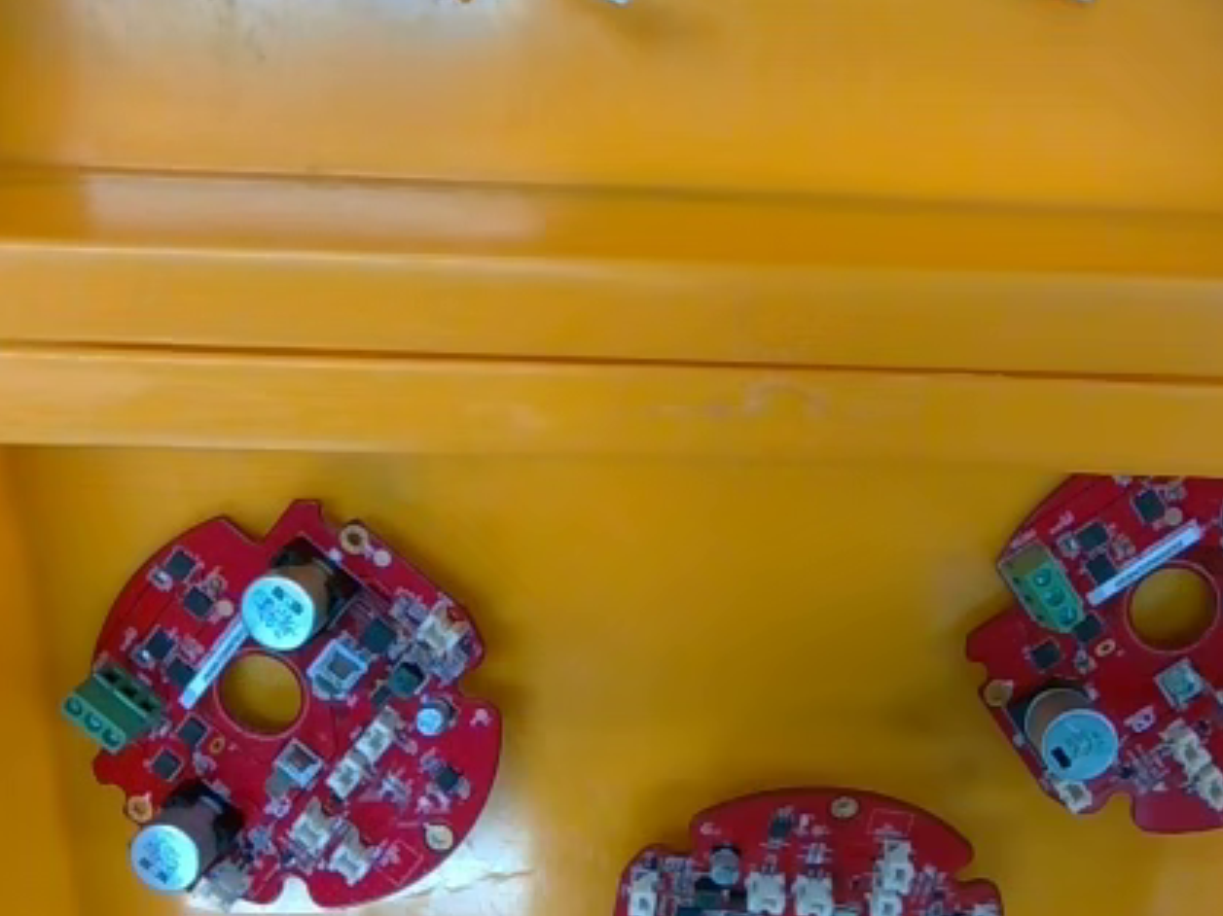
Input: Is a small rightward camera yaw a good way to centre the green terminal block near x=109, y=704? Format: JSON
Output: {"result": "no"}
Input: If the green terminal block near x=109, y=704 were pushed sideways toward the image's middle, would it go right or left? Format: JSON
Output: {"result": "right"}
